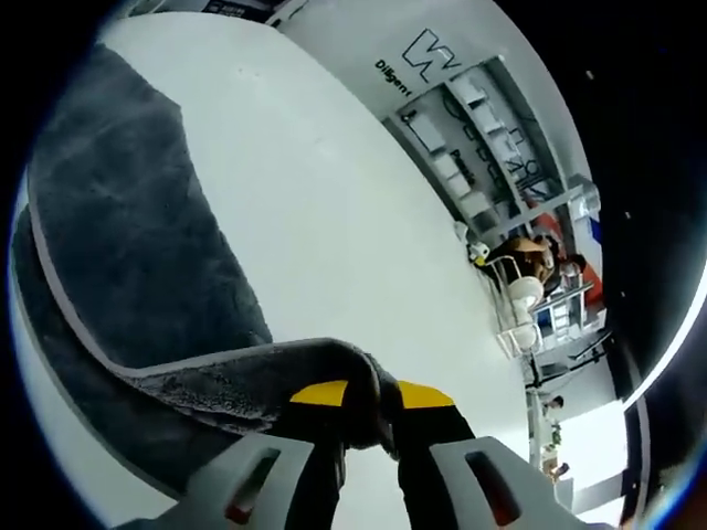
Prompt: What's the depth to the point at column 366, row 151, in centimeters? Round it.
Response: 50

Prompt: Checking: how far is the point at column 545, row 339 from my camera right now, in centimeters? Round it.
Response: 355

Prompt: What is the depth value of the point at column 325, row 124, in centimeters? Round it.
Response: 40

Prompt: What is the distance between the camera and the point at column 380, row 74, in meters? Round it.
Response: 1.76

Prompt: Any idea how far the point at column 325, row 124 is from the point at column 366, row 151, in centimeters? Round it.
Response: 13

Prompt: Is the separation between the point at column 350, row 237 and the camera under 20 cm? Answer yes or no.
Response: No.

